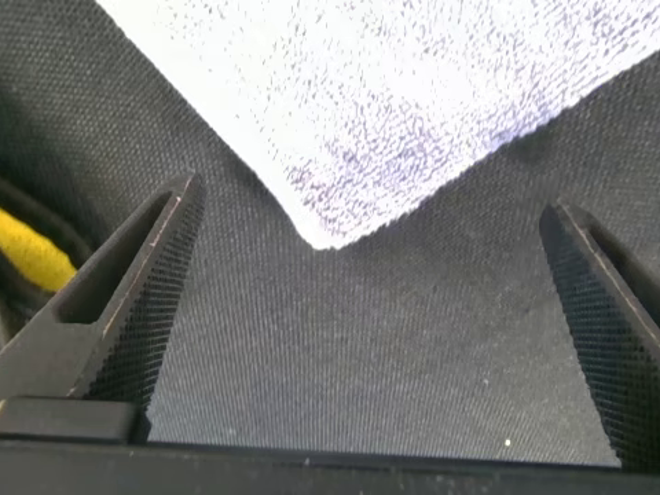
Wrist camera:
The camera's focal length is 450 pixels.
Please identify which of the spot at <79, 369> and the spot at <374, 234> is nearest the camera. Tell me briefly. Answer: The spot at <79, 369>, I think.
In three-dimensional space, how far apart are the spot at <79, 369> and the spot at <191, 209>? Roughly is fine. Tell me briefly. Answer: Looks like 2 in.
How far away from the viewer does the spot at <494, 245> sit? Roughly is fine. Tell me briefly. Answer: The camera is 6 in from the spot at <494, 245>.
